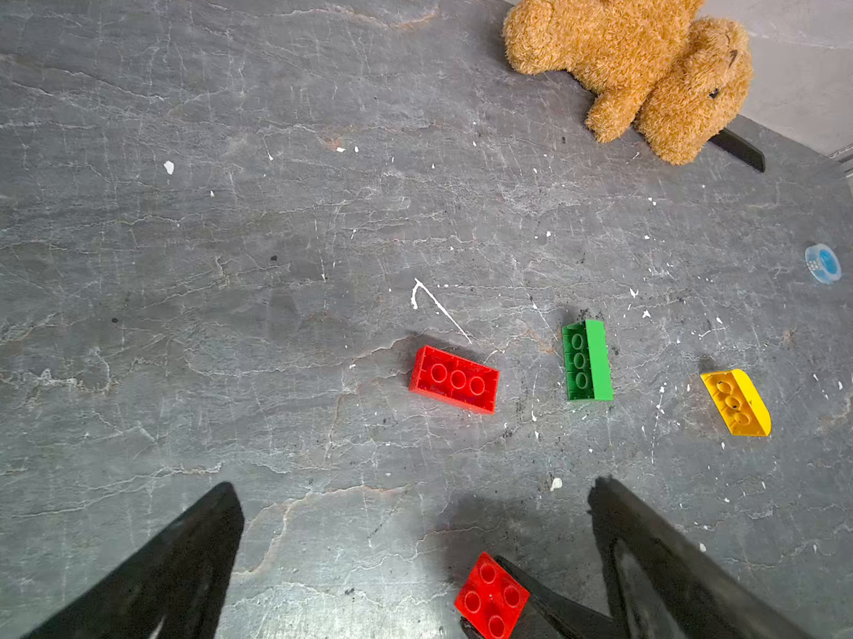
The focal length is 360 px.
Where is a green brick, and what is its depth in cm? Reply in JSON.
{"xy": [588, 372], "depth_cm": 30.8}
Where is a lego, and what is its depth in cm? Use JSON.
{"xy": [449, 378], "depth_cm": 26.7}
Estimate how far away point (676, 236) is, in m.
0.429
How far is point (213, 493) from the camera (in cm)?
8.8
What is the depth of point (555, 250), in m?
0.362
